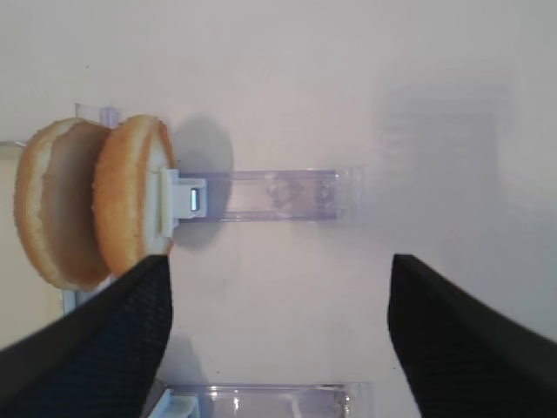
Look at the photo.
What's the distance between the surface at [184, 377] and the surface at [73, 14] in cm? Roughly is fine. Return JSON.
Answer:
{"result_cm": 27}
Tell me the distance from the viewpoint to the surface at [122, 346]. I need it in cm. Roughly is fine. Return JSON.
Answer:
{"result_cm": 9}
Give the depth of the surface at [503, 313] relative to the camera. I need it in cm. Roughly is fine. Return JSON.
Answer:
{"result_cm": 28}
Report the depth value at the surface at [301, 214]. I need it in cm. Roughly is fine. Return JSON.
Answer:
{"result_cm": 29}
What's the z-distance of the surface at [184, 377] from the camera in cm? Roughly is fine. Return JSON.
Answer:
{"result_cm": 30}
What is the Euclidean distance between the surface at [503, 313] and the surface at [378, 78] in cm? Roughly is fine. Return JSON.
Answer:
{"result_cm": 17}
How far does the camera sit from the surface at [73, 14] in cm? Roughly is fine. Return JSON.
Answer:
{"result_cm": 30}
